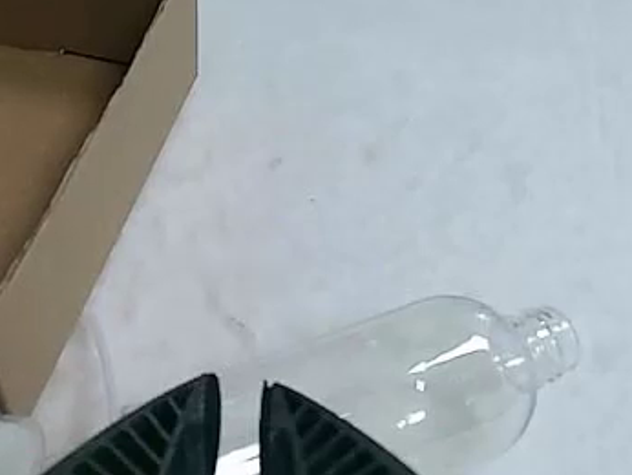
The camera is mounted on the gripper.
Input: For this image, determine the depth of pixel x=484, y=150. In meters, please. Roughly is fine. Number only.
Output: 0.29
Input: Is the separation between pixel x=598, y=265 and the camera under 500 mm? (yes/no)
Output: yes
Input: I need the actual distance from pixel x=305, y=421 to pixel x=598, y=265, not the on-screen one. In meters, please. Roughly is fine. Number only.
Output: 0.17
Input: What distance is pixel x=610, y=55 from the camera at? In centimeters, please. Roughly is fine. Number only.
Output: 34
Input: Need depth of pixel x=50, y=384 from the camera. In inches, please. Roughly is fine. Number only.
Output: 9
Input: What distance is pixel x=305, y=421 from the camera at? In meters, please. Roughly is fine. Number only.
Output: 0.13
